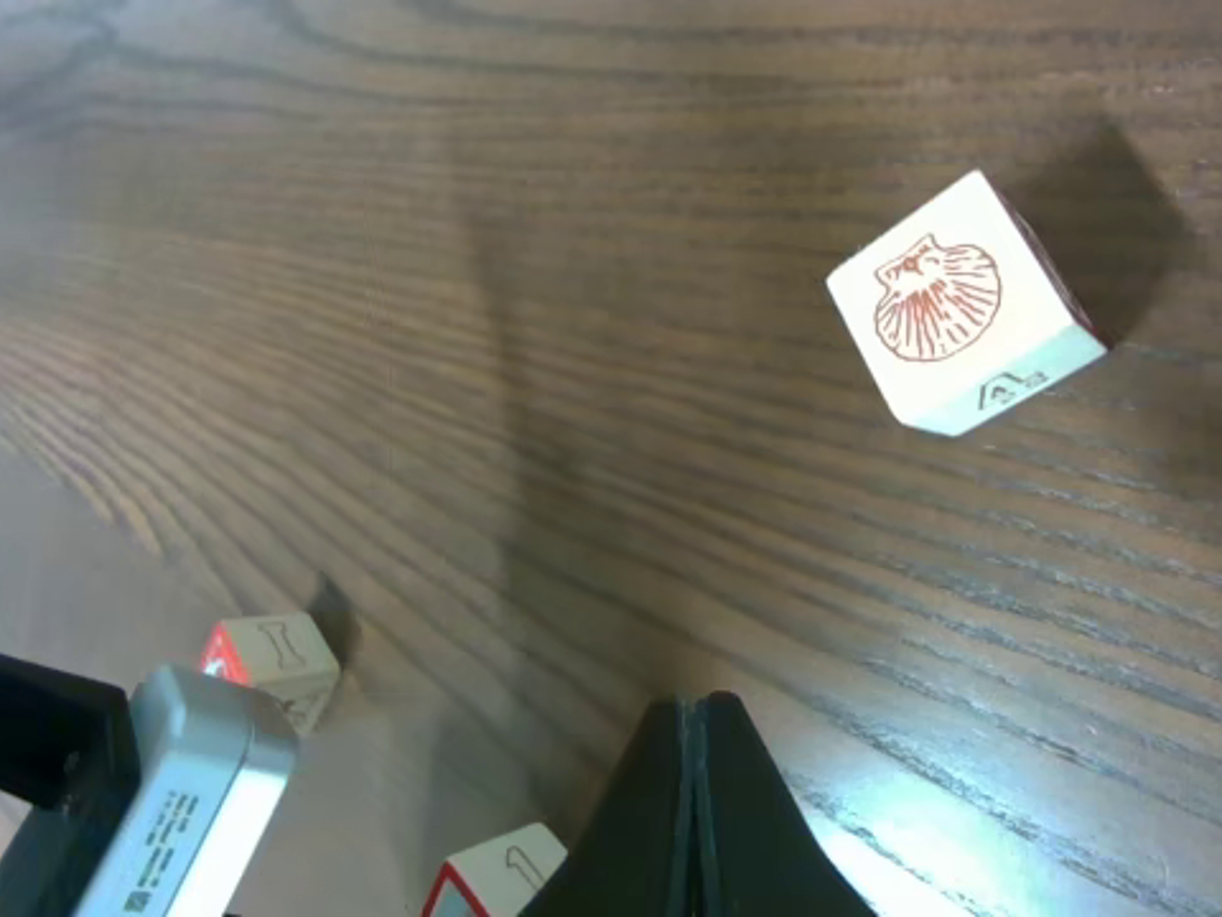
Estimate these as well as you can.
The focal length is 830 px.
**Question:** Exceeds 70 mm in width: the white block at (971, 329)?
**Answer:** No

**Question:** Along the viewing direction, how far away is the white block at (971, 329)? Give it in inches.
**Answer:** Maybe 5.0 in.

